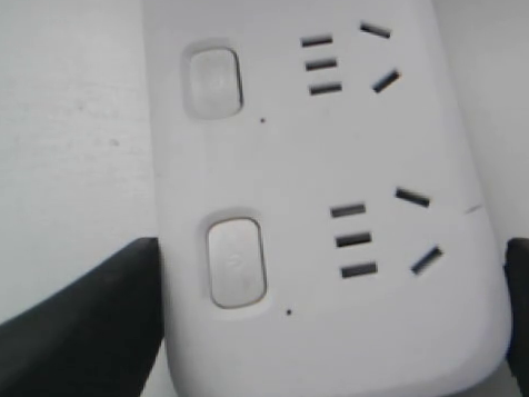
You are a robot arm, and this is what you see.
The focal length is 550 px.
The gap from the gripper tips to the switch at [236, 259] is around 26mm.
